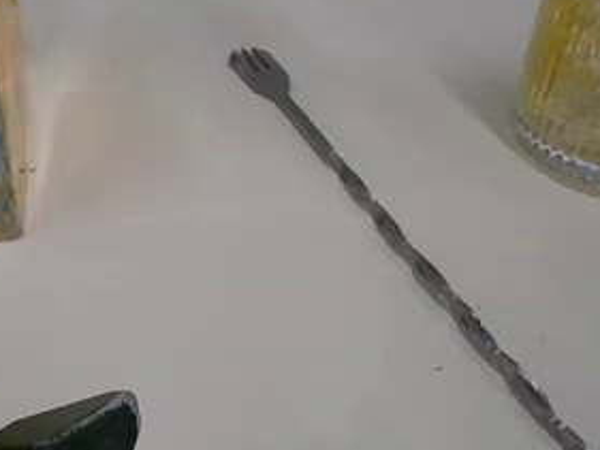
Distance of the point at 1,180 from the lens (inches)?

It's roughly 8 in from the lens.

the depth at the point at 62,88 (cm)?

Somewhere near 27 cm.

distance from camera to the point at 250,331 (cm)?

It's 19 cm away.

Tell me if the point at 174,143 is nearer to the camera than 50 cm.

Yes.

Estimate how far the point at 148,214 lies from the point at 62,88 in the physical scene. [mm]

69 mm or so.

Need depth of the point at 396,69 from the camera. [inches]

It's 12 in away.

